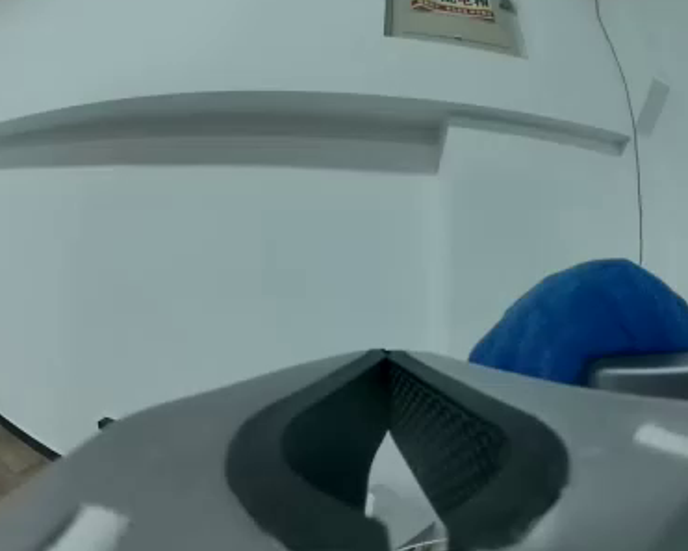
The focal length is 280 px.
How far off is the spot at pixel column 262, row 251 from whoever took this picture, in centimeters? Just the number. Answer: 80.4
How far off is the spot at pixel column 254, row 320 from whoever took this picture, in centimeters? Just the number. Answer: 82.0
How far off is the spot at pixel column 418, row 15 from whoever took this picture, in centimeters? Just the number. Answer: 62.1
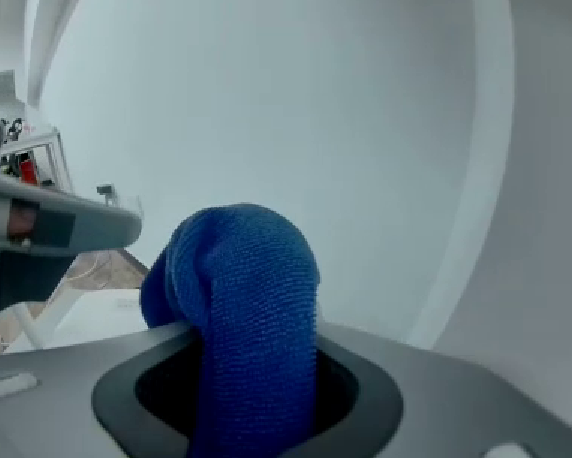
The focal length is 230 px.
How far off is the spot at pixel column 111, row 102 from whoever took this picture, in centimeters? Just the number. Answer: 54.5
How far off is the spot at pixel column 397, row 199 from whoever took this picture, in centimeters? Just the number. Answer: 27.5
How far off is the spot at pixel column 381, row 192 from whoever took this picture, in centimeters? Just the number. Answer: 28.2
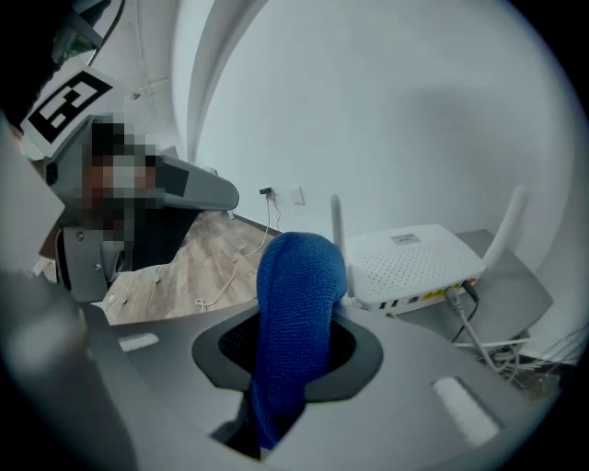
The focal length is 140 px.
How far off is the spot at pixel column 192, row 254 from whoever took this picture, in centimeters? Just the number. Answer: 128.4
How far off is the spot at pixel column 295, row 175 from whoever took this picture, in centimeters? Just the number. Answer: 60.5
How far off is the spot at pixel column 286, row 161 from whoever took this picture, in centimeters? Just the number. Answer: 60.4
